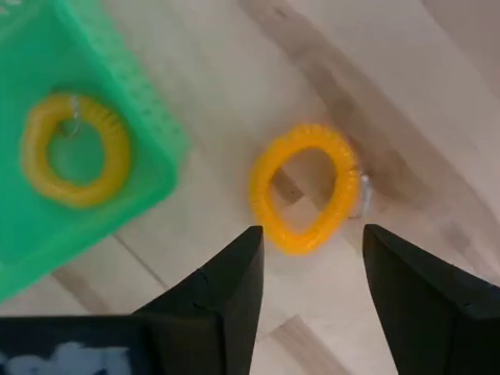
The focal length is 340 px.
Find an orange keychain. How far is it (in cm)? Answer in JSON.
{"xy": [314, 135], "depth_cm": 14.4}
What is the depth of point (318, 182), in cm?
15.8
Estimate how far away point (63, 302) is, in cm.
18.5
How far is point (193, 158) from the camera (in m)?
0.16
